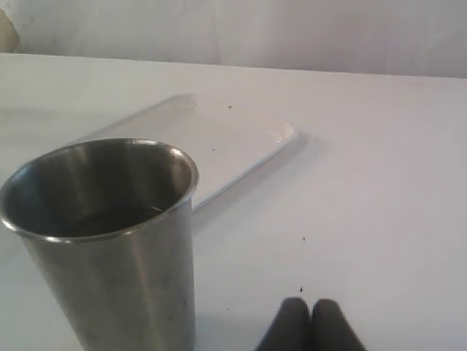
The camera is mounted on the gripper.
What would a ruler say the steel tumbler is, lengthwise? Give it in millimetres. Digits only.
136
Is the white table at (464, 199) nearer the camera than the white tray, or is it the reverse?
white table
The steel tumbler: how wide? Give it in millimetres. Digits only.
78
